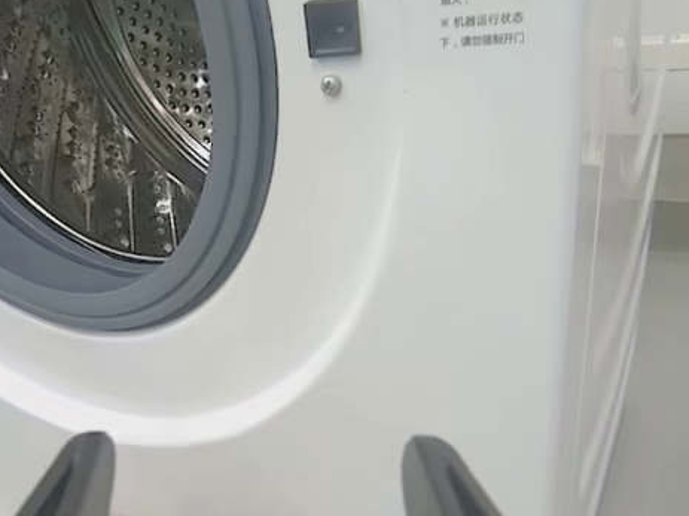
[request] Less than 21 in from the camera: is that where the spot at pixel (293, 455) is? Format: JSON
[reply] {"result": true}
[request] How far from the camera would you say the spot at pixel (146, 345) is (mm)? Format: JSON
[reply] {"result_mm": 455}
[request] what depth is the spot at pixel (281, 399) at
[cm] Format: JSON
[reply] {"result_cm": 40.1}
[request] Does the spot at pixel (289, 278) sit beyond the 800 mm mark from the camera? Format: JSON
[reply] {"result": false}
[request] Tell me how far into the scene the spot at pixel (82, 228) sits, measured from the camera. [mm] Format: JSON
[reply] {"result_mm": 575}
